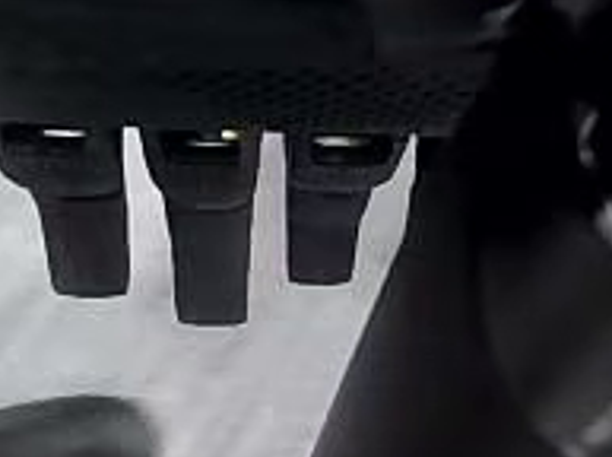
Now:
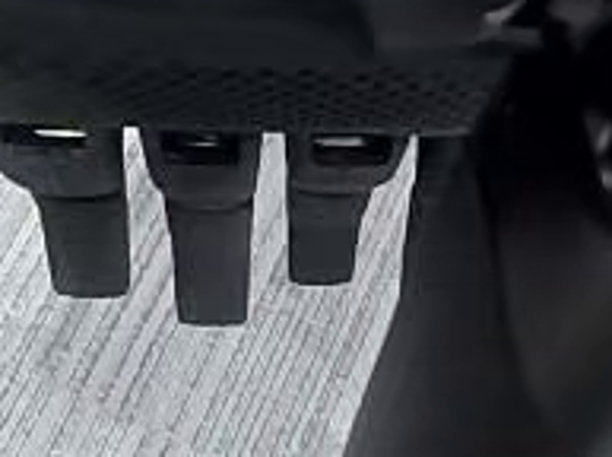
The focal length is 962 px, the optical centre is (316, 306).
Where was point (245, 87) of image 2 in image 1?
on the gripper
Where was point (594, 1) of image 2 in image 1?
on the gripper
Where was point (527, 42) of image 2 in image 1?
on the gripper
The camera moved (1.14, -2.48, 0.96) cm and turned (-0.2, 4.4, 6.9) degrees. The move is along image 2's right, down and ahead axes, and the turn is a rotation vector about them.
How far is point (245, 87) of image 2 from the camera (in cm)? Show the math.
Match in image 1: it moves with the camera, so can't triangulate
Depth ≈ 8.1 cm
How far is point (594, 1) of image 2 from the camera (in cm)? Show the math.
Match in image 1: it moves with the camera, so can't triangulate
Depth ≈ 6.0 cm
